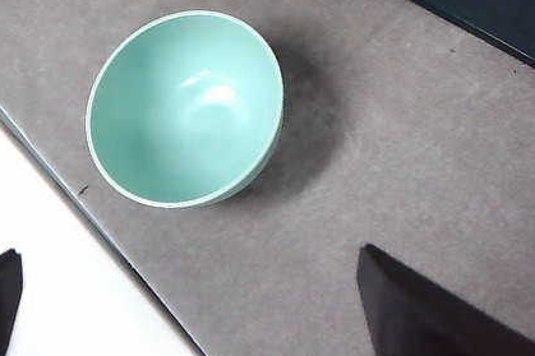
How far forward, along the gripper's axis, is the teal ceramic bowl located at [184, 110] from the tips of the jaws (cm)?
25.6 centimeters
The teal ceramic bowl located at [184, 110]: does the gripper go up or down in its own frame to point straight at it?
down
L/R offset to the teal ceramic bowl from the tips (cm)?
0.4 centimeters to the left
